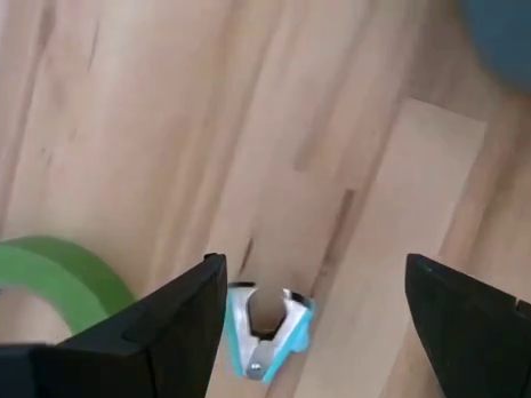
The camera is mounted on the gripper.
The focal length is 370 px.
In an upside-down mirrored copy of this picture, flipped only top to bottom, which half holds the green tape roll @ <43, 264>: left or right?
left
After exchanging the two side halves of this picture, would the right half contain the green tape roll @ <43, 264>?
yes
